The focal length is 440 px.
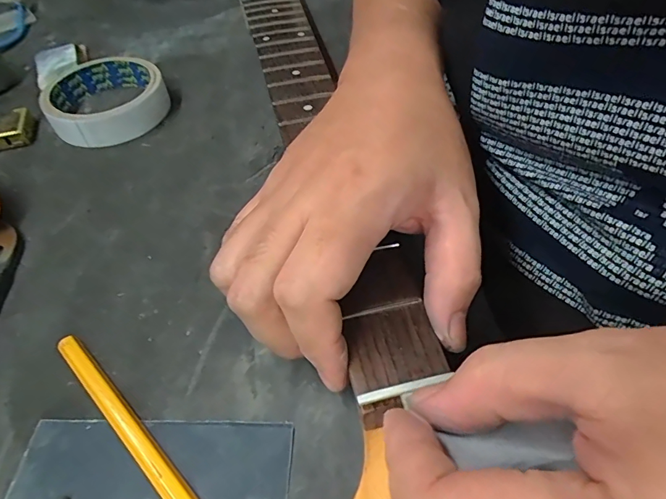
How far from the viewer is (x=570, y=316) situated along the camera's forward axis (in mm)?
247

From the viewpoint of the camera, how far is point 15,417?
20.0 centimetres

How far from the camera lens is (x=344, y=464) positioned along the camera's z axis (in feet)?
0.60

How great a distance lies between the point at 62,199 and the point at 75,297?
0.09 meters

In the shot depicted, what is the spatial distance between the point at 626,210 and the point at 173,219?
0.832 ft

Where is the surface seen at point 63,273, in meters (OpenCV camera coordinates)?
(-0.154, 0.014, 0.253)

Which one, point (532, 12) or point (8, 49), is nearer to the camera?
point (532, 12)

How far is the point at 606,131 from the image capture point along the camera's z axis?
0.657ft

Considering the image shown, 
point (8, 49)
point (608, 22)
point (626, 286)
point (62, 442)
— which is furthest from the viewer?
point (8, 49)

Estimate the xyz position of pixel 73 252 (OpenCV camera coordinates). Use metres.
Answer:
(-0.156, 0.002, 0.265)

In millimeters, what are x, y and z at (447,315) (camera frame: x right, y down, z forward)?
(49, 28, 187)

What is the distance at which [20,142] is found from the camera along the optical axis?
334mm

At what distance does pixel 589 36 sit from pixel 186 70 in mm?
324

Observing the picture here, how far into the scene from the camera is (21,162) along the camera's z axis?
325 millimetres

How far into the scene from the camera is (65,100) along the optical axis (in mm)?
356

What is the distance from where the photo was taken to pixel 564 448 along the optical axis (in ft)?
0.45

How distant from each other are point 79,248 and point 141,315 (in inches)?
2.83

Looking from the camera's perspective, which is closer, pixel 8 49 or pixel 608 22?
pixel 608 22

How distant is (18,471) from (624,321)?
0.29 m

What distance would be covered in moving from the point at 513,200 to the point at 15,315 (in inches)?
11.29

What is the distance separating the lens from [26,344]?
8.92 inches

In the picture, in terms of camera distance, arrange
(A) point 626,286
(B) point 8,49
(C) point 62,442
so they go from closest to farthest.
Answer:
(C) point 62,442
(A) point 626,286
(B) point 8,49

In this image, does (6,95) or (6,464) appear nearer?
(6,464)
